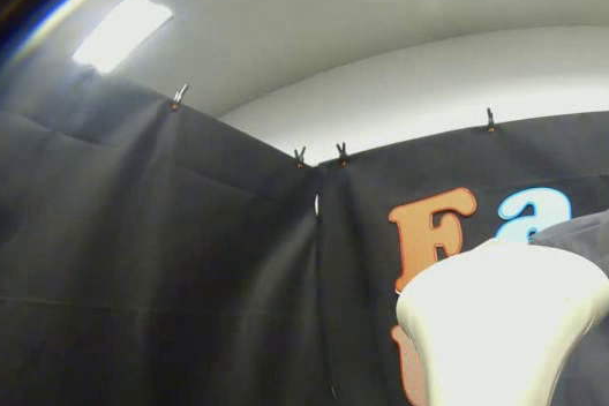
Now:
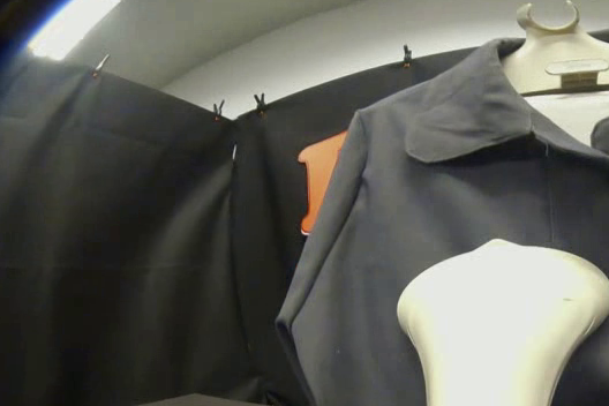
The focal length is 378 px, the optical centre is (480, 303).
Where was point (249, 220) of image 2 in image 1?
[337, 272]
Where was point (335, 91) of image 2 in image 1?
[420, 150]
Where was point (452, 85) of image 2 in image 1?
out of view
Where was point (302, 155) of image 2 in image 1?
[393, 214]
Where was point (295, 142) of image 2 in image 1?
[384, 199]
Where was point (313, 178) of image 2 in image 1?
[406, 239]
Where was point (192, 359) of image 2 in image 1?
[279, 401]
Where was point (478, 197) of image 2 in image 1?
out of view
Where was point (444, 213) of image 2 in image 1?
out of view
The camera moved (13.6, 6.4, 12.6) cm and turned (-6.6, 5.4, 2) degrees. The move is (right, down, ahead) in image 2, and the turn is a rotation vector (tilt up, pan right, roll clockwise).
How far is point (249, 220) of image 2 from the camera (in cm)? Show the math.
Same point in image 1: (337, 272)
Lens distortion: too large to triangulate
Estimated depth: about 102.7 cm
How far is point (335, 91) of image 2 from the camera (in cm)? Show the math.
Same point in image 1: (420, 150)
Lens distortion: too large to triangulate
Estimated depth: about 97.6 cm
